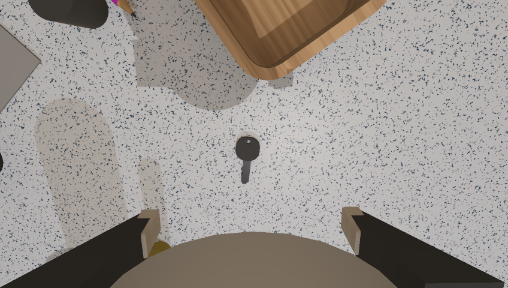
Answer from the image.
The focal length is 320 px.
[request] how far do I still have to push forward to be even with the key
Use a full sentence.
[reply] Along the gripper's pointing direction, the key lies ahead of the fingertips by 16.1 cm.
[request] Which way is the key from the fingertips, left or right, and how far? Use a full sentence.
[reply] The left/right gap between the gripper fingers and the key measures 0.3 cm left.
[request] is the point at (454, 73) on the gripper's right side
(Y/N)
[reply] Y
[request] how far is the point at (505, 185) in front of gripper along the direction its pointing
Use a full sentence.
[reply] Only counting the approach direction, the point at (505, 185) is forward of the fingertip plane by 15.8 cm.
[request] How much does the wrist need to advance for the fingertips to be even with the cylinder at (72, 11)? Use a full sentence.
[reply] The forward offset of the cylinder at (72, 11) from the gripper's fingertips along the tool axis is 12.1 cm.
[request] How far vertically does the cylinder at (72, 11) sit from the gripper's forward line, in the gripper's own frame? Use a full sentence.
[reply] Seen from the wrist camera, the cylinder at (72, 11) sits off the gripper axis vertically, at 9.1 cm up.
